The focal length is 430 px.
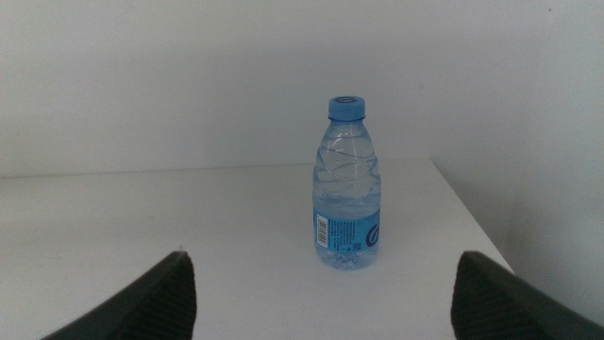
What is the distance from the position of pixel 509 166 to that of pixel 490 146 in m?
0.050

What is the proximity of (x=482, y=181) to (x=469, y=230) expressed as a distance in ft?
0.735

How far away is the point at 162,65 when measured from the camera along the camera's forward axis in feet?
1.920

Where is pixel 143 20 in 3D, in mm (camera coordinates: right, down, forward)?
(-205, -194, 557)

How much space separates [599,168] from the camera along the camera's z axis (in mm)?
471

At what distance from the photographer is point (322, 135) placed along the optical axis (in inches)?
25.25

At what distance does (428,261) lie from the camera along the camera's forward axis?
1.439 feet

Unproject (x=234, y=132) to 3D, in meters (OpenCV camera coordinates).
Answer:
(-0.100, -0.055, 0.634)

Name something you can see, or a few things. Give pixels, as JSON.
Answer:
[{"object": "water bottle", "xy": [348, 184]}]

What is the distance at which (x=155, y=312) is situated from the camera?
0.091 metres

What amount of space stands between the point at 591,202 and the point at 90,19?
649mm

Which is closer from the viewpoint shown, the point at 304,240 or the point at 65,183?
the point at 304,240

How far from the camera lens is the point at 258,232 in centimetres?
49.5

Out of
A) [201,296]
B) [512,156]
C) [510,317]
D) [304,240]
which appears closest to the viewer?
[510,317]

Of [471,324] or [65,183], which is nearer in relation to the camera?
[471,324]

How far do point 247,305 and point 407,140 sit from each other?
37.1 cm

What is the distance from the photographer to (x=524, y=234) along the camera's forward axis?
65.3 centimetres

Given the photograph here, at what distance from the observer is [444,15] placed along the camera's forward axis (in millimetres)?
567
